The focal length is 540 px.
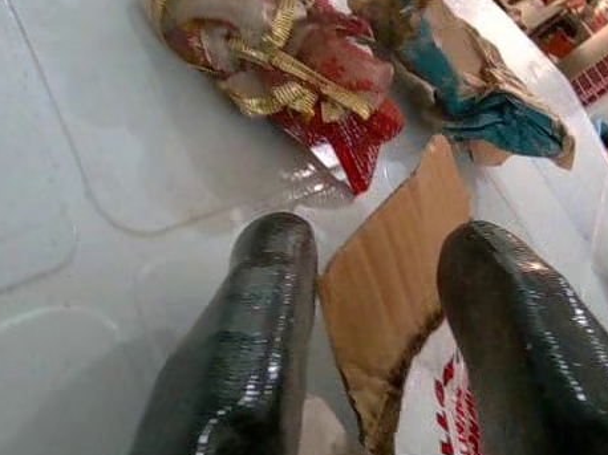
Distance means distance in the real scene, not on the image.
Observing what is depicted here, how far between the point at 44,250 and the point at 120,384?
0.026m

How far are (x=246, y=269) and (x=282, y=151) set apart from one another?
0.260 feet

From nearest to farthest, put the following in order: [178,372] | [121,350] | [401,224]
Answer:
[178,372] < [121,350] < [401,224]

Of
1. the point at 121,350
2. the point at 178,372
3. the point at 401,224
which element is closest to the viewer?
the point at 178,372

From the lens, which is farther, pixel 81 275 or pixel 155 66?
pixel 155 66

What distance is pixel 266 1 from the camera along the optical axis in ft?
0.450

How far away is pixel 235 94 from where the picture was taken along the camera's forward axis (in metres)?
0.146

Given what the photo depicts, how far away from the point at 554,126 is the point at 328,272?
6.12 inches

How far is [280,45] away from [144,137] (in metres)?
0.043

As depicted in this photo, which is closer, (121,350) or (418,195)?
(121,350)

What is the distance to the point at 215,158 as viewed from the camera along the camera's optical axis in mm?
136

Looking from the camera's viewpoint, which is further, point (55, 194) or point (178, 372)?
point (55, 194)

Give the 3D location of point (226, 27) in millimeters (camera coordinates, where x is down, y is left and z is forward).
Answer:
(-52, 20, 139)

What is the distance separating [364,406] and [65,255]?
0.223 ft

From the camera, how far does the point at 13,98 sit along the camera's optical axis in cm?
10.7

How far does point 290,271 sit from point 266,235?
15 millimetres

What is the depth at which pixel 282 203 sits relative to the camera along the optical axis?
0.145 metres

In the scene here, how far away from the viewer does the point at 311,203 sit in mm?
154

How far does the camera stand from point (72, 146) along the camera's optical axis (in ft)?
0.362

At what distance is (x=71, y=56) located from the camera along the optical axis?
12.3 centimetres

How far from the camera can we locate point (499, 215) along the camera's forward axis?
0.253 metres

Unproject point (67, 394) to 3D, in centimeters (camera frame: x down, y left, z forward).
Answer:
(2.5, 3.6, 8.5)

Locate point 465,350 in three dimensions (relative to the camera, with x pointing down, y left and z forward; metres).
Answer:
(0.021, -0.027, 0.089)
